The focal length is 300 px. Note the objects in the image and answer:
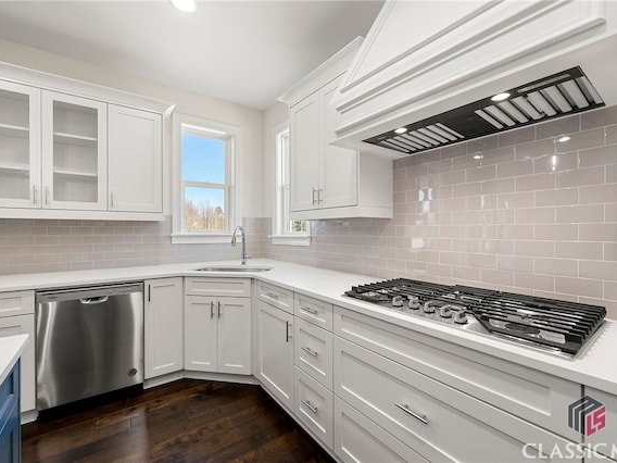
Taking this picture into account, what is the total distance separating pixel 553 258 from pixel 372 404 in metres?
1.11

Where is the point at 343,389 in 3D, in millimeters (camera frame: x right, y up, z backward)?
(189, -844, -1586)

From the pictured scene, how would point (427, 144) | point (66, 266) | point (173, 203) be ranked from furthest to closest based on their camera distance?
point (173, 203) > point (66, 266) > point (427, 144)

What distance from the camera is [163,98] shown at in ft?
10.0

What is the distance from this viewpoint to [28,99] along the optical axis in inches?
88.3

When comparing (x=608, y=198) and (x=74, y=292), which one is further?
(x=74, y=292)

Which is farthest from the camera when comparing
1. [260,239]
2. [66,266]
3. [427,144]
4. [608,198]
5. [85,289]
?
[260,239]

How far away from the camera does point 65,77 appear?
2358 millimetres

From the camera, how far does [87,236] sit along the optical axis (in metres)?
2.68

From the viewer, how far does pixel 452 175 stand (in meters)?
1.82

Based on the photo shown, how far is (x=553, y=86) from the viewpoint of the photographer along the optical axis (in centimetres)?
110

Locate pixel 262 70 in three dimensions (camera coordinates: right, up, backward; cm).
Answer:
(-43, 151, -279)

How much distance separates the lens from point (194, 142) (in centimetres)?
335

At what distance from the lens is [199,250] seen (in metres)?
3.29

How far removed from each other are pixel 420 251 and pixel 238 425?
1.68m

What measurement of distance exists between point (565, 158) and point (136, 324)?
2919mm

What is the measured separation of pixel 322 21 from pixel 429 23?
3.65 ft

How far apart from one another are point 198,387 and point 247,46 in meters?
2.84

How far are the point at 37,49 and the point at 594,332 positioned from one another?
13.2 ft

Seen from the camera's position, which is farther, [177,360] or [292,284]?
[177,360]

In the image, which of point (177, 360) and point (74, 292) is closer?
point (74, 292)

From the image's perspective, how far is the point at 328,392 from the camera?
169 cm

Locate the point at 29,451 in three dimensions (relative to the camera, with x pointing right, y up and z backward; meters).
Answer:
(-1.63, -1.29, -1.75)
